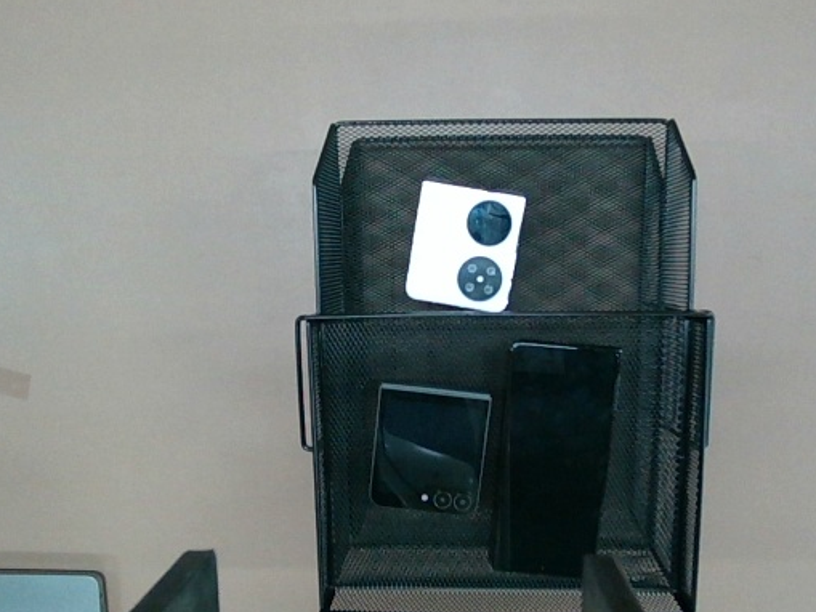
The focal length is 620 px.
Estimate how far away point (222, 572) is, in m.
0.568
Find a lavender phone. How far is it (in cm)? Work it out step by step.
Pixel: (468, 245)
Edges: (412, 239), (516, 256)
Span in pixels = √((516 − 412)² + (256 − 239)²) = 105 px
Physical span ≈ 7.5 cm
Distance = focal length × physical span ÷ span in pixels = 620 × 7.5 ÷ 105 = 44.3 cm
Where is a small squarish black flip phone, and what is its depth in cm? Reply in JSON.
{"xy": [433, 447], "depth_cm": 40.1}
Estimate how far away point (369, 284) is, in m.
0.527
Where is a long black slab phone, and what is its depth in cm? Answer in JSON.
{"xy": [557, 459], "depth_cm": 41.3}
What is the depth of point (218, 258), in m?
0.530
